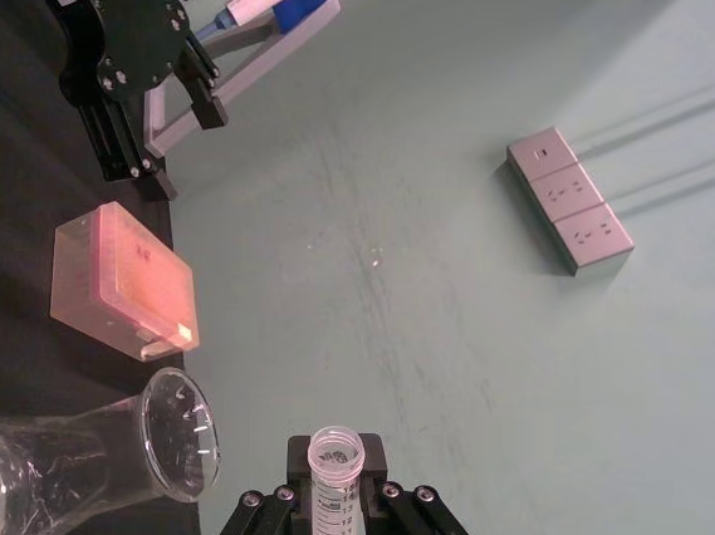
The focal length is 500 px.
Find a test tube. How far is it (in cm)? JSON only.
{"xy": [334, 448], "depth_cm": 15.0}
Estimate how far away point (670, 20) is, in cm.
86.9
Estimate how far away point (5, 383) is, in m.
0.295
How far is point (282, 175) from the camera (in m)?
0.990
